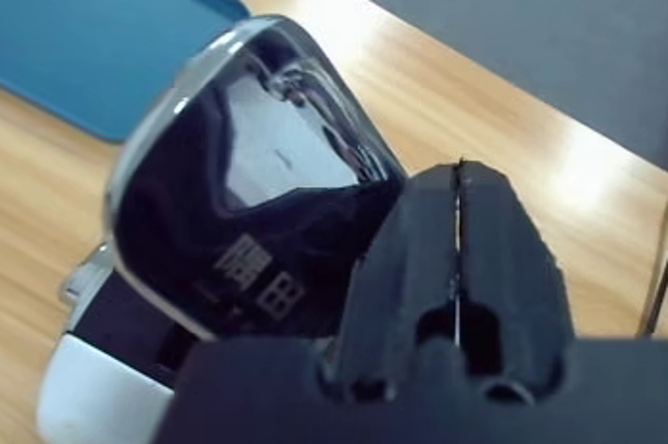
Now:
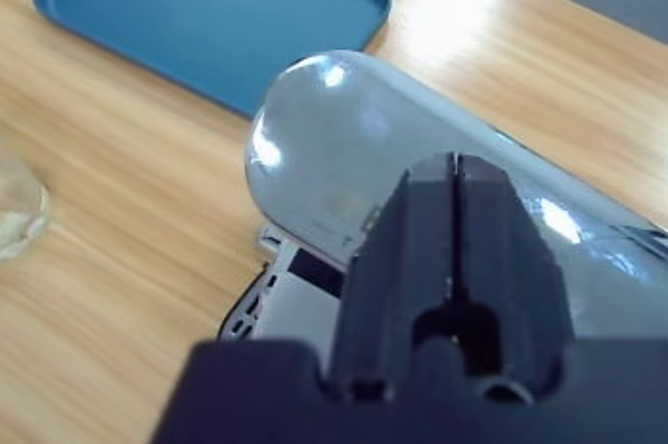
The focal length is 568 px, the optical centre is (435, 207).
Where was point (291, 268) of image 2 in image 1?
[73, 331]
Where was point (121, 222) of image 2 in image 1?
out of view
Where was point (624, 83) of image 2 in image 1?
[470, 115]
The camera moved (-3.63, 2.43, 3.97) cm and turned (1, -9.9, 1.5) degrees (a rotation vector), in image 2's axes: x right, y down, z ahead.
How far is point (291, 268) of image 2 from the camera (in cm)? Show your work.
Match in image 1: (73, 331)
Lens distortion: small
Without the rotation = (73, 331) rotated by (-1, 9.9, -1.5) degrees = (200, 338)
Parallax in x = 200 - 291 = -91 px
Pixels from centre = 200 - 435 = -235 px
Depth = (focal length * move right - pixels from centre * move ahead) / parallax = (568 * (-3.63) - (-235) * 3.97) / (-91) = (-2061.84 - (-932.95)) / (-91) = -1128.89 / (-91) = 12.4 cm
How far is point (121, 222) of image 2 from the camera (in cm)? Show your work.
Match in image 1: out of view, so can't triangulate
Depth by eye ≈ 35.0 cm
